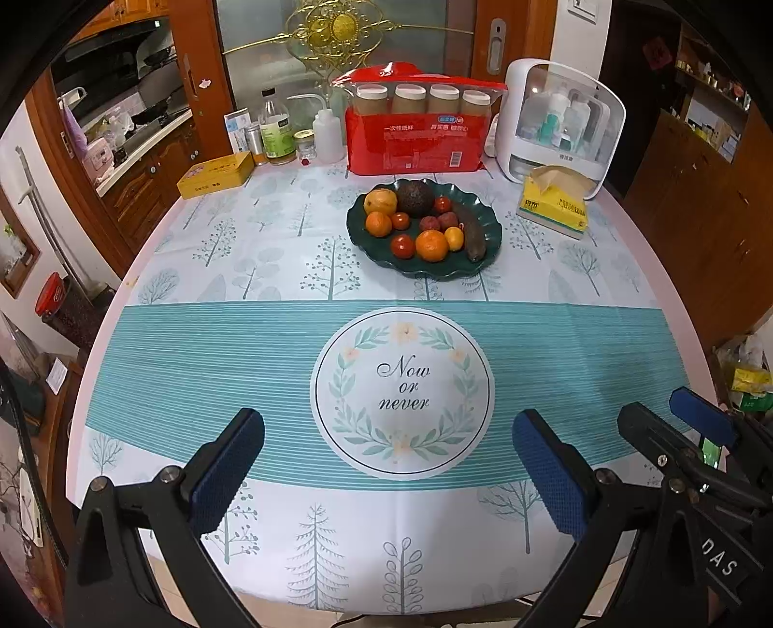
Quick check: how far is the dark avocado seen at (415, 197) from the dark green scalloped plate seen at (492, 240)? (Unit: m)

Estimated: 0.135 m.

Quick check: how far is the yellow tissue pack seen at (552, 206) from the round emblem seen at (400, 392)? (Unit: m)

Estimated: 0.419 m.

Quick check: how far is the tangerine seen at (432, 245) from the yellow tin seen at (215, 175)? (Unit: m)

Estimated: 0.528 m.

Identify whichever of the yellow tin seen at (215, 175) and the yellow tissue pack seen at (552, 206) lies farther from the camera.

I'd go with the yellow tin.

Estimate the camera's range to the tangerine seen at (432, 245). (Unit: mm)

Estimated at 391 mm.

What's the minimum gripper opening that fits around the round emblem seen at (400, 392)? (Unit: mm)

206 mm

